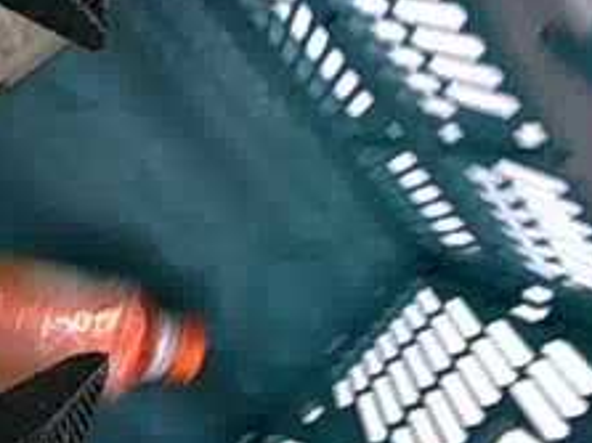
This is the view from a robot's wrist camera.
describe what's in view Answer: An orange bottle with an orange cap is next to a dark ribbed gripper finger inside a teal plastic basket with slotted sides.
How far is the basket floor at (179, 189) located from the orange bottle at (33, 332)? (in m) Round it. Reply in plain English. Answer: The straight-line distance between the basket floor at (179, 189) and the orange bottle at (33, 332) is 0.12 m.
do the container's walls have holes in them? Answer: Yes, the walls have rows of slots with light showing through.
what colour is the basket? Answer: dark teal green
